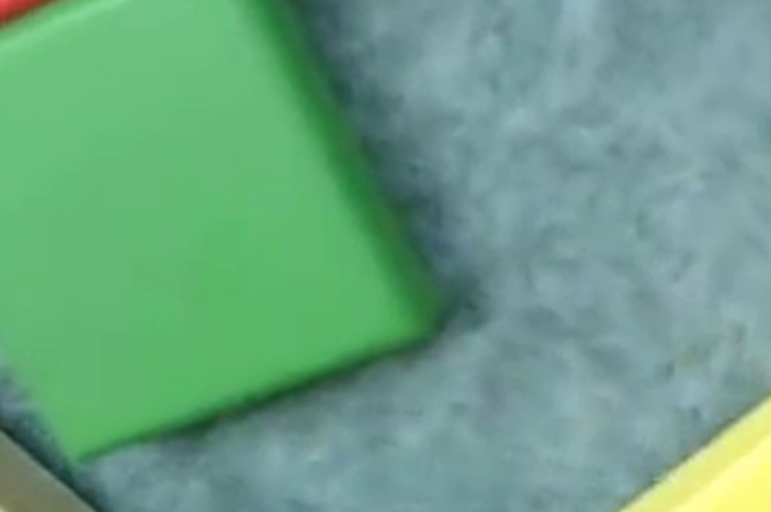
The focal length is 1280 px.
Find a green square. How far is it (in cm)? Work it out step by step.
Pixel: (140, 180)
Edge pixels: (51, 6), (250, 403)
Span in pixels = √((250 − 51)² + (403 − 6)²) = 444 px
Actual span ≈ 3.5 cm
Depth = focal length × actual span ÷ span in pixels = 1280 × 3.5 ÷ 444 = 10.1 cm
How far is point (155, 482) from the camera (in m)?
0.13
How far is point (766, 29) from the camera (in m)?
0.10
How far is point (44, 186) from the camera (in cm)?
10.4
